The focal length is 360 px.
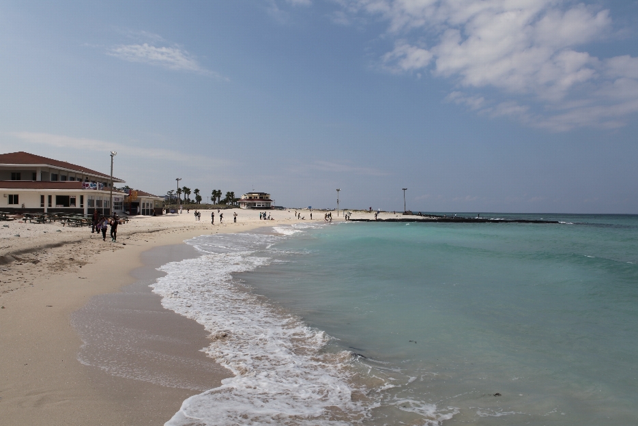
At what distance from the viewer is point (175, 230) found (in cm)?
3054

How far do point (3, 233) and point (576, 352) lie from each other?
71.1ft

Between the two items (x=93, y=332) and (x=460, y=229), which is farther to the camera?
(x=460, y=229)

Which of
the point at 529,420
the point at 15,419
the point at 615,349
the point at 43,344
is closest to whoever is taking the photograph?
the point at 15,419

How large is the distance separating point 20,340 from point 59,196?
38.2 metres

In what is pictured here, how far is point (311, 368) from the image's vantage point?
4.89m

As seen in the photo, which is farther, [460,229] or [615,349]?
[460,229]

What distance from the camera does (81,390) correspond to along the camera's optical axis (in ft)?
12.3

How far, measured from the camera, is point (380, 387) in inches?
175

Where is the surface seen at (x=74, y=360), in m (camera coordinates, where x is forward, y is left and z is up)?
(4.44, 3.04, -1.83)

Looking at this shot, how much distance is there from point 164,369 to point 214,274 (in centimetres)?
734

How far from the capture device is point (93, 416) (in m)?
3.29

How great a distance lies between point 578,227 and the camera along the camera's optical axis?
60853 millimetres

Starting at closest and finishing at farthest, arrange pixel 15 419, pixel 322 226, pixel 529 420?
pixel 15 419, pixel 529 420, pixel 322 226

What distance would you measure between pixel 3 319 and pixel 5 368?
2.19 meters

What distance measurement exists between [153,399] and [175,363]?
984 mm

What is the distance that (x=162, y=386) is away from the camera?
4033mm

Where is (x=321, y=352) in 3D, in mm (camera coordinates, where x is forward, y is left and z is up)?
(5453, -39, -2116)

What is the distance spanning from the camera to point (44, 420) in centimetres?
314

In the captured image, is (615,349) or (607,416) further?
(615,349)

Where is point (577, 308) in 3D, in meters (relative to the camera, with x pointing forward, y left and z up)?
(9.15, -6.54, -2.43)

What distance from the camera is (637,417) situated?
414 centimetres

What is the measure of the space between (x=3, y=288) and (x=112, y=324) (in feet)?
11.5
